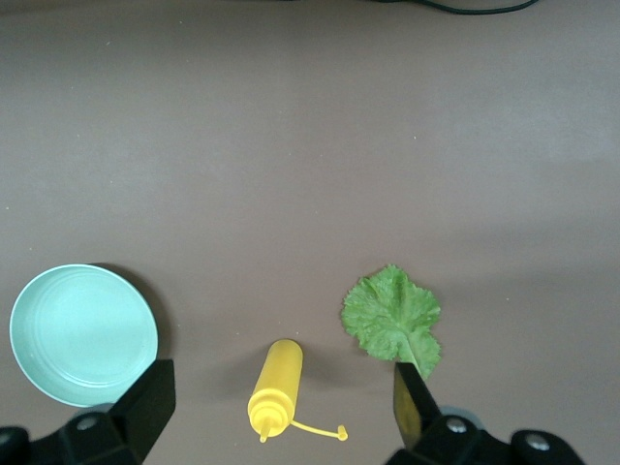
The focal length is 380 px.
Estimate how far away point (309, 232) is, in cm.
49.0
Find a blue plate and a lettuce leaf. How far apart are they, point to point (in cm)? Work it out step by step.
Blue plate: pixel (82, 325), depth: about 51.2 cm
Lettuce leaf: pixel (390, 314), depth: about 48.9 cm
Difference in the image plane: about 41.9 cm
Depth difference = 51.2 - 48.9 = 2.3 cm
Distance = sqrt(difference in the image plane^2 + depth difference^2) = sqrt(41.9^2 + 2.3^2) = 42.0 cm
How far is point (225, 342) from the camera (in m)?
0.51
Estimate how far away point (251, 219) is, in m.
0.49
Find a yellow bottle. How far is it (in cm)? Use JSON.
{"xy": [272, 402], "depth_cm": 36.5}
